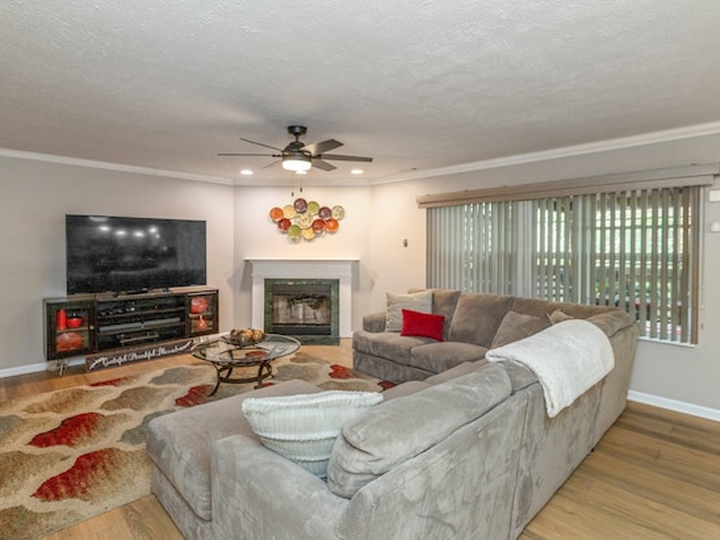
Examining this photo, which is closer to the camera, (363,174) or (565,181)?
(565,181)

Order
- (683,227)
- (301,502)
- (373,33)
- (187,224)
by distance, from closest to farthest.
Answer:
(301,502) → (373,33) → (683,227) → (187,224)

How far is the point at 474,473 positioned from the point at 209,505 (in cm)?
116

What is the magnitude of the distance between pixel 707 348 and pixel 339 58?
154 inches

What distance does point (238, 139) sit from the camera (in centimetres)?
398

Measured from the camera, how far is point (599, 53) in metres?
2.27

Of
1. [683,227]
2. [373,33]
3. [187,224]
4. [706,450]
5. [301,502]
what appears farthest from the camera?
[187,224]

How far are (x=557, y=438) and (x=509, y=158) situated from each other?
3.43 m

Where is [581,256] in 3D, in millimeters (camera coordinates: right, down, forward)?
(2290, -136, 4364)

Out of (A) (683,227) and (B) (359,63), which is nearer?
(B) (359,63)

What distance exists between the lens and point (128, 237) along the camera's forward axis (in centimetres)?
500

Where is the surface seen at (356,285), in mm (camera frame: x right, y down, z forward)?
(-61, 249, 6511)

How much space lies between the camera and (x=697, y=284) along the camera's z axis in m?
3.71

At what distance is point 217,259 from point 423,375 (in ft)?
12.3

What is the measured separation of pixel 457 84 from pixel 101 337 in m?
4.61

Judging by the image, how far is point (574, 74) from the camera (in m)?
2.55

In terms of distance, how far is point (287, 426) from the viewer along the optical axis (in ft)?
5.02

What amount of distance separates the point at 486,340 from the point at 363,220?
9.68 feet

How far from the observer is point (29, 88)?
264cm

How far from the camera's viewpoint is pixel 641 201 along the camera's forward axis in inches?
156

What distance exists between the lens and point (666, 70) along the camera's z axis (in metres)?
2.49

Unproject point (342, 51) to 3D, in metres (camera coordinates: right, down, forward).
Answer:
(-0.10, -1.17, 2.20)

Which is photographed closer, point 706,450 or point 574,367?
point 574,367
